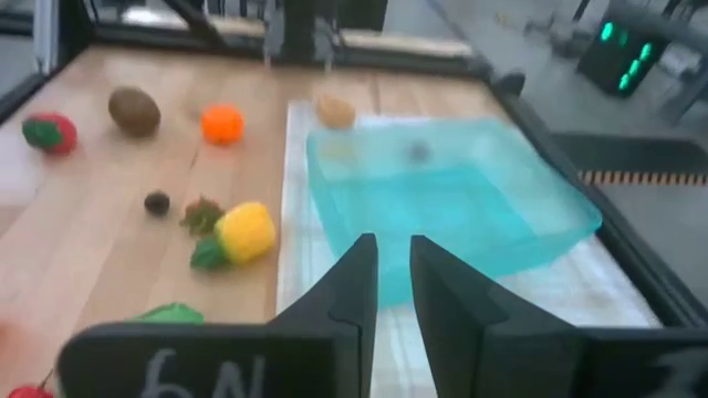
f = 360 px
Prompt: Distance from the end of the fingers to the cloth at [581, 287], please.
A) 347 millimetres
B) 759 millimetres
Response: A

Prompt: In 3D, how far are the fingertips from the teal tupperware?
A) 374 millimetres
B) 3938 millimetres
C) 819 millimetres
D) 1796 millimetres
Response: A

